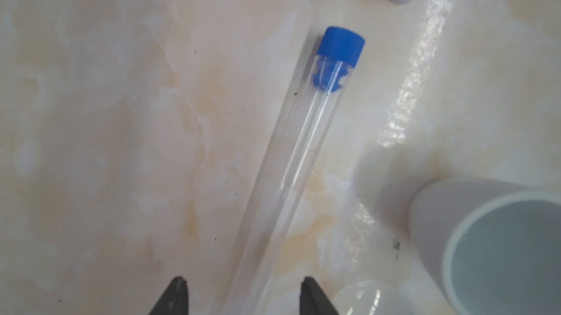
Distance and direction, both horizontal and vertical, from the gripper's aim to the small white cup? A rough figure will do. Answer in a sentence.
It needs 10 centimetres right and 1 centimetre up.
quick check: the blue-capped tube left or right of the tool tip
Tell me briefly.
From what I can see, right.
